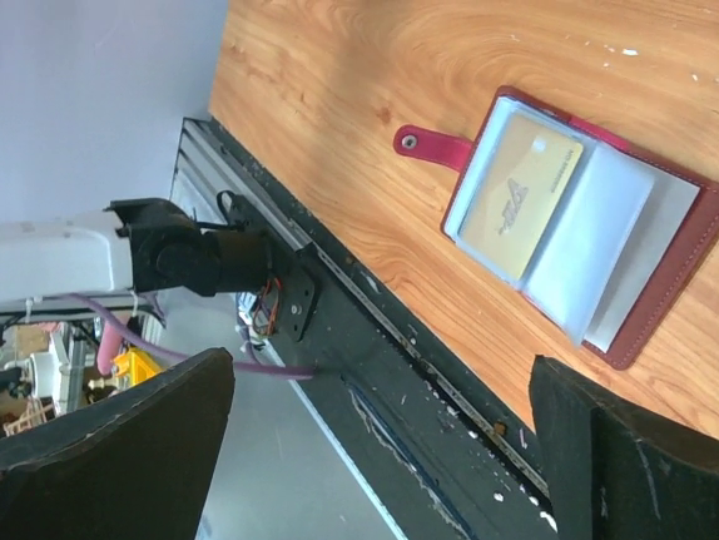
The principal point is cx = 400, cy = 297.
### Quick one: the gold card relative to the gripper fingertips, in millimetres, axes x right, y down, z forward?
83, -96, 161

